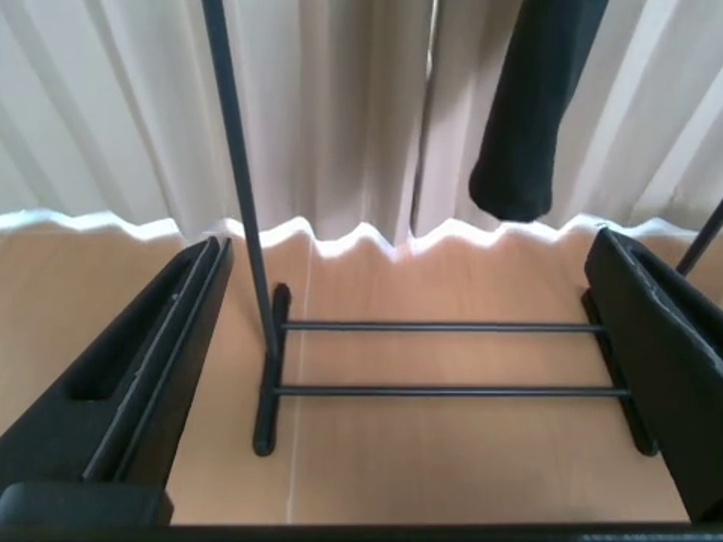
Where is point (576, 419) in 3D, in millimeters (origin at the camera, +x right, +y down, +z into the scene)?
(432, 299, 980)

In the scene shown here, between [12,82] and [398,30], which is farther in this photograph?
[12,82]

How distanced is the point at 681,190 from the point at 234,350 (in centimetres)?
120.6

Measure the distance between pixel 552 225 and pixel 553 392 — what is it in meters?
0.496

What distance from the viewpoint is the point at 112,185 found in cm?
125.0

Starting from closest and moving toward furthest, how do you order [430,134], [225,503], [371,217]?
[225,503] < [430,134] < [371,217]

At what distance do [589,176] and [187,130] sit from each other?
0.971 m

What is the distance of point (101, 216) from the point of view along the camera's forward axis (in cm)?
133.5

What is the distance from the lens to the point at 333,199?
3.880ft

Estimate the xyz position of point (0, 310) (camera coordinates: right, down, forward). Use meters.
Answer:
(-0.846, 0.094, 1.165)

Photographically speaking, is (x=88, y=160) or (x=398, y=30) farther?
(x=88, y=160)

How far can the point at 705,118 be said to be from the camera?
43.38 inches

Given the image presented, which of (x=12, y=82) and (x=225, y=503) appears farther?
(x=12, y=82)

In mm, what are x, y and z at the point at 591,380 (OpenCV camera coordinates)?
(491, 233, 1040)

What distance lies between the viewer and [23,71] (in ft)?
3.370

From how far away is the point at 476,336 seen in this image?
111.5 centimetres

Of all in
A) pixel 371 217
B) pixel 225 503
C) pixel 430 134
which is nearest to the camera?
pixel 225 503

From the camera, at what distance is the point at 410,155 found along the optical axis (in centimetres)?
105.7

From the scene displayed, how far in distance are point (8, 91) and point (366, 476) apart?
108.9 cm

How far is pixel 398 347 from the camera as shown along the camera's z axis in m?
1.097

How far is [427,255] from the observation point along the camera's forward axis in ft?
4.239

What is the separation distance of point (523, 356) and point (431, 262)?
0.336 metres

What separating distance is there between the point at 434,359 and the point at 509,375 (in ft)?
0.534
